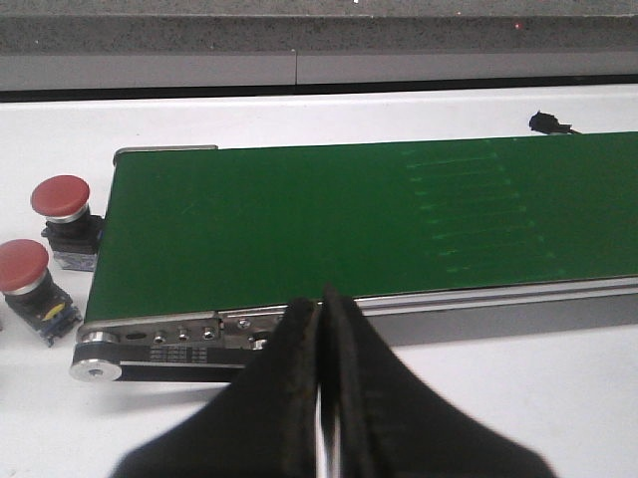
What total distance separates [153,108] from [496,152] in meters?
0.36

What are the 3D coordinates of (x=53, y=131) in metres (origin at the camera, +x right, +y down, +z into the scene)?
(-0.268, -0.086, 0.496)

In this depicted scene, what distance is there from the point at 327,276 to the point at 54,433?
0.20 metres

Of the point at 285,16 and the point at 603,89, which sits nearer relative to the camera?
the point at 285,16

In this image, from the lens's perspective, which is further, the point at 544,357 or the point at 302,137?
the point at 302,137

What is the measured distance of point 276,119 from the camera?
535mm

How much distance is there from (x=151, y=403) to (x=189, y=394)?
0.03 m

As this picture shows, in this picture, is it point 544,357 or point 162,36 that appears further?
point 162,36

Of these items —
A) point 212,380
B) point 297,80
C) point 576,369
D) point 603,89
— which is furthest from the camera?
point 603,89

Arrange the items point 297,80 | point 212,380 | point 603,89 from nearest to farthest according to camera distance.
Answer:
point 212,380, point 297,80, point 603,89

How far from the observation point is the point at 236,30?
1.628ft

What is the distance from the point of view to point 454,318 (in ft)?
1.20

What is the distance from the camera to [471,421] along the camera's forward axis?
0.220 ft

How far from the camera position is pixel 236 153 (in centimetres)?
39.2

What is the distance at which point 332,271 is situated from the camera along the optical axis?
32.3 cm

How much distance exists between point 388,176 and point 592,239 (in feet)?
0.50

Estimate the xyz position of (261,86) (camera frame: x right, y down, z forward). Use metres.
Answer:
(-0.067, -0.150, 0.560)

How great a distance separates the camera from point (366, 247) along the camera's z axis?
33.8cm

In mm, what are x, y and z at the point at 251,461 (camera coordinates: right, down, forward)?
(-8, 28, 57)

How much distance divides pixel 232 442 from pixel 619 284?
0.35 m

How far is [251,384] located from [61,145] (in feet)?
1.59

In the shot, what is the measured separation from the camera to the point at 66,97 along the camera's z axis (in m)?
0.54

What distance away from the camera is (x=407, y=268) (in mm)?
328
